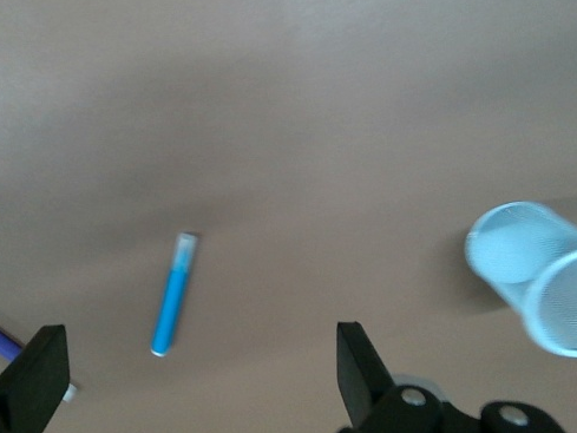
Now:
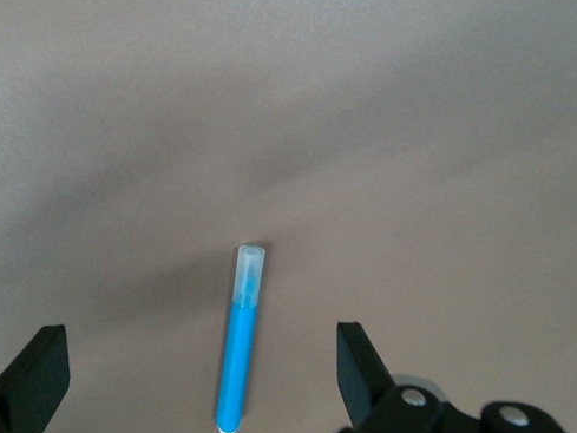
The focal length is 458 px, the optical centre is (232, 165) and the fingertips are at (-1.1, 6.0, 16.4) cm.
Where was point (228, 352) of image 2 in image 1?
[164, 298]
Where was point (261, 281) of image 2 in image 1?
[193, 255]
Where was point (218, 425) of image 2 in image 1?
[152, 347]
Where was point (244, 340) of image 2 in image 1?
[176, 292]
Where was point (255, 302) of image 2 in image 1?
[186, 269]
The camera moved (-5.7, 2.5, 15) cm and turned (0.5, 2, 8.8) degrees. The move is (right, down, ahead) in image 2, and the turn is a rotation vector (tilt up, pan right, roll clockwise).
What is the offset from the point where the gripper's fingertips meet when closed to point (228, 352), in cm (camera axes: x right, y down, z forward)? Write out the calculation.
In image 1: (164, 298)
Lens distortion: small
Without the rotation = (164, 298) rotated by (-0.5, -2, -8.8) degrees = (169, 313)
Shift in x = 169 - 228 = -59 px
Pixels from centre = 169 - 232 = -63 px
Depth = (focal length * move right - pixels from centre * move ahead) / shift = (458 * (-5.7) - (-63) * 15) / (-59) = (-2610.6 - (-945)) / (-59) = -1665.6 / (-59) = 28.2 cm
Right of the camera = (x - centre x) * depth / focal length = (228 - 232) * 28.2 / 458 = -0.2 cm
Down from the camera = (y - centre y) * depth / focal length = (352 - 165) * 28.2 / 458 = 11.5 cm
From the fingertips = (right, down, depth) - fingertips = (-0.2, 11.5, 28.2) - (-1.1, 6.0, 16.4) = (0.9, 5.5, 11.8) cm
Would the fingertips close on that exact spot? no
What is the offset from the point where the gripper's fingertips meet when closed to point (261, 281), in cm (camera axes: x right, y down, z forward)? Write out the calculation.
In image 1: (193, 255)
Lens distortion: small
Without the rotation = (193, 255) rotated by (-0.5, -2, -8.8) degrees = (191, 266)
Shift in x = 191 - 261 = -70 px
Pixels from centre = 191 - 232 = -41 px
Depth = (focal length * move right - pixels from centre * move ahead) / shift = (458 * (-5.7) - (-41) * 15) / (-70) = (-2610.6 - (-615)) / (-70) = -1995.6 / (-70) = 28.5 cm
Right of the camera = (x - centre x) * depth / focal length = (261 - 232) * 28.5 / 458 = 1.8 cm
Down from the camera = (y - centre y) * depth / focal length = (281 - 165) * 28.5 / 458 = 7.2 cm
From the fingertips = (right, down, depth) - fingertips = (1.8, 7.2, 28.5) - (-1.1, 6.0, 16.4) = (2.9, 1.2, 12.1) cm
Would the fingertips close on that exact spot? no
